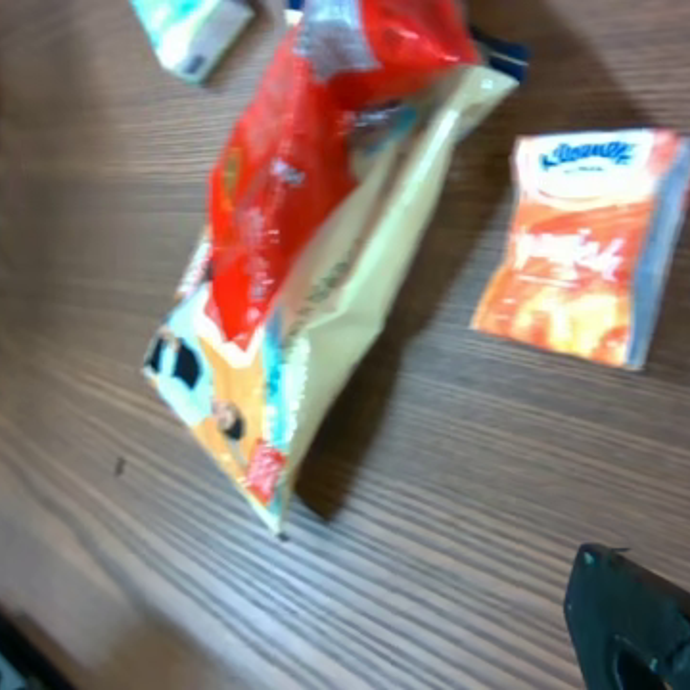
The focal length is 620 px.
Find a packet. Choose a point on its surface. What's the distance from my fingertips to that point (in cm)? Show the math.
Where the fingertips would meet: pixel (266, 572), depth ≈ 9.5 cm
Packet: pixel (570, 303), depth ≈ 19.9 cm
Forward = object depth − fingertip depth = 19.9 − 9.5 = 10.4 cm
Right of the fingertips ≈ 9.7 cm
Down from the fingertips ≈ -4.8 cm
Distance = √(forward² + right² + down²) = √(10.4² + 9.7² + (-4.8)²) = 15.0 cm
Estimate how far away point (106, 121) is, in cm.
42.6
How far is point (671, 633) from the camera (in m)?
0.071
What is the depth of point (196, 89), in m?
0.367
